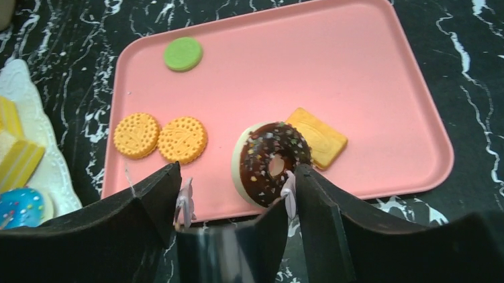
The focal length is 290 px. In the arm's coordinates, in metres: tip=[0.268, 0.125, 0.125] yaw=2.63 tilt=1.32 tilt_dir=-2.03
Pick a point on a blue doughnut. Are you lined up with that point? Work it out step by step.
Blue doughnut: at (17, 208)
Where the gripper would land if lowered straight down: (256, 197)
Offset right in the picture ~ -0.221 m
Offset up in the picture ~ 0.006 m, after correcting for the viewing angle (in raw pixels, the point is below the landing spot)
Picture right, in the arm's axes = (cos(yaw), sin(yaw)) = (cos(2.63), sin(2.63)) = (-0.872, 0.490)
Picture up, in the arm's axes = (-sin(yaw), cos(yaw)) = (-0.490, -0.872)
Move = offset right * picture right + offset up * picture up = -0.221 * (-0.872, 0.490) + 0.006 * (-0.490, -0.872) = (0.190, -0.114) m
Target = tip + move = (0.268, 0.125) + (0.190, -0.114) = (0.458, 0.011) m
Length of the move = sqrt(0.190**2 + (-0.114)**2) = 0.222 m
Lined up (within 0.02 m)? 0.222 >= 0.02, so no
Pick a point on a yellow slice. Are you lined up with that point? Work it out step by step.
Yellow slice: at (327, 141)
Where the gripper would land if lowered straight down: (256, 197)
Offset right in the picture ~ 0.055 m
Offset up in the picture ~ 0.056 m
Picture right, in the arm's axes = (cos(yaw), sin(yaw)) = (cos(2.63), sin(2.63)) = (-0.872, 0.490)
Picture up, in the arm's axes = (-sin(yaw), cos(yaw)) = (-0.490, -0.872)
Move = offset right * picture right + offset up * picture up = 0.055 * (-0.872, 0.490) + 0.056 * (-0.490, -0.872) = (-0.075, -0.022) m
Target = tip + move = (0.268, 0.125) + (-0.075, -0.022) = (0.193, 0.103) m
Length of the move = sqrt((-0.075)**2 + (-0.022)**2) = 0.078 m
Lined up (within 0.02 m)? 0.078 >= 0.02, so no
